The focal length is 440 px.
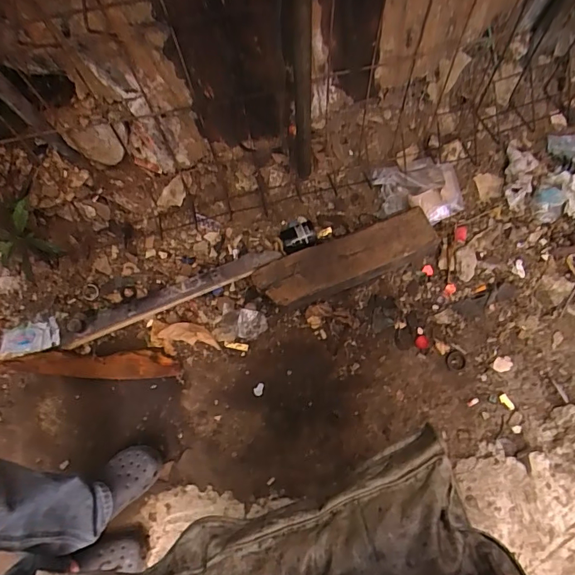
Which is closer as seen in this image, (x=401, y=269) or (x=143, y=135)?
(x=143, y=135)

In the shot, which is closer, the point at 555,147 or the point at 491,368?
the point at 491,368

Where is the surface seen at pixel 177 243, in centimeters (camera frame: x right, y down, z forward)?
(-28.0, -11.3, 112.9)

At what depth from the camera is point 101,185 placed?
1016mm

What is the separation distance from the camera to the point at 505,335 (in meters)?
1.098

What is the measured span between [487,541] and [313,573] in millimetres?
192

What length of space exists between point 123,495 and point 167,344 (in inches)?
13.42

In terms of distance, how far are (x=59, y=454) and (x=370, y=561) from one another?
841 millimetres

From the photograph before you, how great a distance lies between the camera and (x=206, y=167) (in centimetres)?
107.4

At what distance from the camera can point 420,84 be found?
1.034 metres

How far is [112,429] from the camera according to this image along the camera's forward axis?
3.391ft

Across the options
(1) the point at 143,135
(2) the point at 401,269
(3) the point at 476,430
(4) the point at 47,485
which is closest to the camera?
(4) the point at 47,485

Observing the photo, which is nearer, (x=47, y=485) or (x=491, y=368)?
(x=47, y=485)

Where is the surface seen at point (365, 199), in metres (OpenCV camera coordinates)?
(0.207, -0.234, 1.174)

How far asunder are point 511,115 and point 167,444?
116.0 cm

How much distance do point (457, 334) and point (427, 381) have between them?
0.144 m

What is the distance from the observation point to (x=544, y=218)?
1150 millimetres

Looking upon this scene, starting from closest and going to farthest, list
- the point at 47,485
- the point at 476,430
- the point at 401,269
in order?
the point at 47,485 < the point at 476,430 < the point at 401,269

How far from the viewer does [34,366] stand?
1.031m

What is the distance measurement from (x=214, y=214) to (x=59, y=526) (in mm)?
739

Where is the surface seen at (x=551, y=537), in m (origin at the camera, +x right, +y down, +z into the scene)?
(0.571, 0.540, 0.959)

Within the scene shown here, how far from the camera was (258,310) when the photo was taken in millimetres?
1111

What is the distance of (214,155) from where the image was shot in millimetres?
1031
